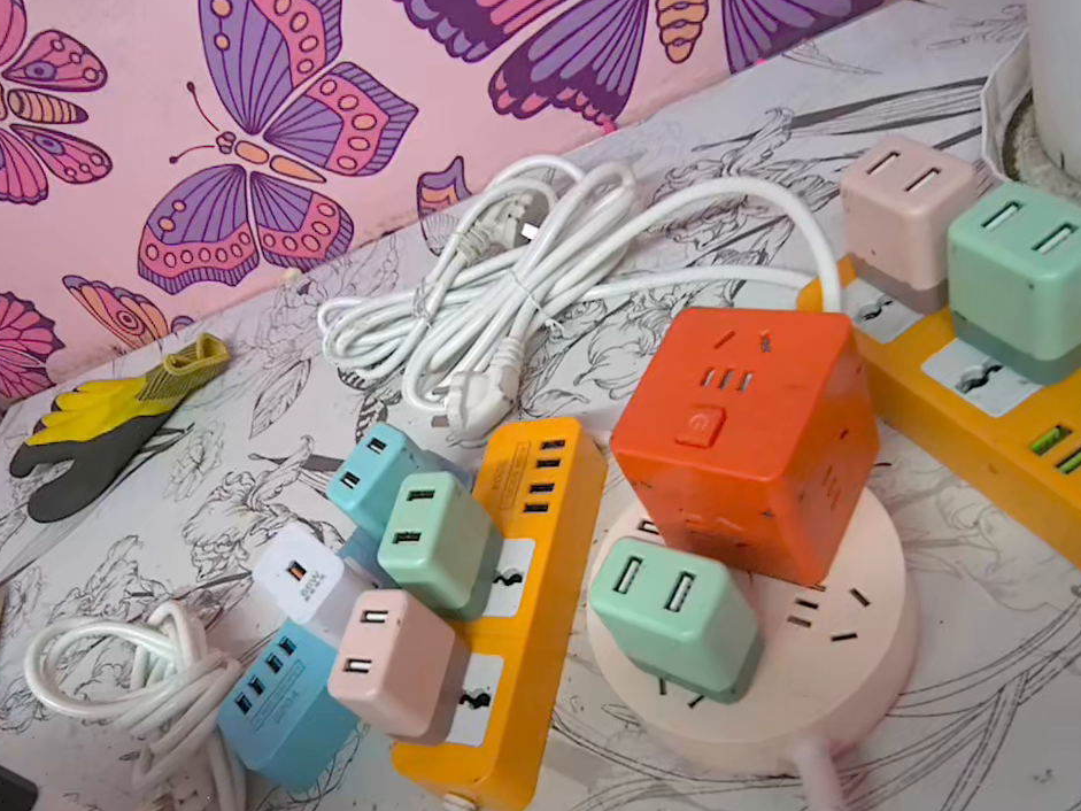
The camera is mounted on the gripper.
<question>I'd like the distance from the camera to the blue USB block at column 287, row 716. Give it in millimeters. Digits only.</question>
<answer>344</answer>
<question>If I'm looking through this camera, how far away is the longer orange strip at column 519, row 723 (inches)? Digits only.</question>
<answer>11.5</answer>
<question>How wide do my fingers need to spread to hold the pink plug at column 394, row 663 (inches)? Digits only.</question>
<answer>2.0</answer>
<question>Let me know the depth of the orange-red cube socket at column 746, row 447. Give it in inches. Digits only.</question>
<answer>8.8</answer>
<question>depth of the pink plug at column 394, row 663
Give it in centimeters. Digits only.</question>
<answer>27.3</answer>
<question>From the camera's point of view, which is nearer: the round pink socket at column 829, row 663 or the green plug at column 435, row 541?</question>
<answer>round pink socket</answer>
